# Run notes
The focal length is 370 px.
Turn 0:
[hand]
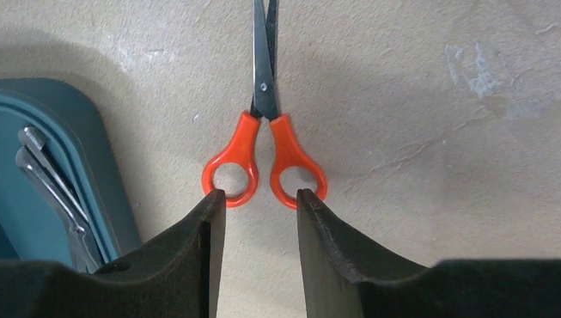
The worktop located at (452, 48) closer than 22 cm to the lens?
yes
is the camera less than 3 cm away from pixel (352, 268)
no
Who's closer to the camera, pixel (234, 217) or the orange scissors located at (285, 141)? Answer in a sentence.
Weighing pixel (234, 217) against the orange scissors located at (285, 141) for camera distance, the nearer is the orange scissors located at (285, 141).
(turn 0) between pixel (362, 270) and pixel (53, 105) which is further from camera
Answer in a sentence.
Of pixel (362, 270) and pixel (53, 105), the more remote from the camera is pixel (53, 105).
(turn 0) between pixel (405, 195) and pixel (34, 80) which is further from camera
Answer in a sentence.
In terms of distance to the camera, between pixel (405, 195) and pixel (34, 80) the larger belongs to pixel (405, 195).
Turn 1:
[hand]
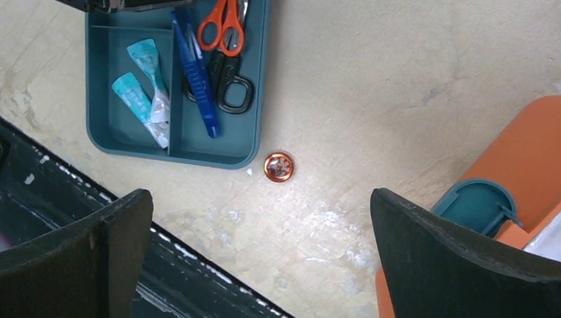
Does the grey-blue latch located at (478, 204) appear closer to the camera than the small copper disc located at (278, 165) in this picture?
yes
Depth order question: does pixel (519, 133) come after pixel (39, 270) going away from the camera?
yes
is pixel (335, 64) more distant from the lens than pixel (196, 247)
no
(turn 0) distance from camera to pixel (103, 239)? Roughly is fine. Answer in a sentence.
As far as I can tell, pixel (103, 239) is 15 cm from the camera.
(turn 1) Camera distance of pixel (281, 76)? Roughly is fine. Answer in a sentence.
Measured from the camera, pixel (281, 76) is 31 cm away.
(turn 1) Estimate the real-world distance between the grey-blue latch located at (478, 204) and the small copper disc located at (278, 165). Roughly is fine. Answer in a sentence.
In the real scene, the grey-blue latch located at (478, 204) and the small copper disc located at (278, 165) are separated by 16 cm, point to point.
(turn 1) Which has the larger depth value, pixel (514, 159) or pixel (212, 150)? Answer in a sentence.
Seen from the camera, of pixel (514, 159) and pixel (212, 150) the further one is pixel (212, 150).
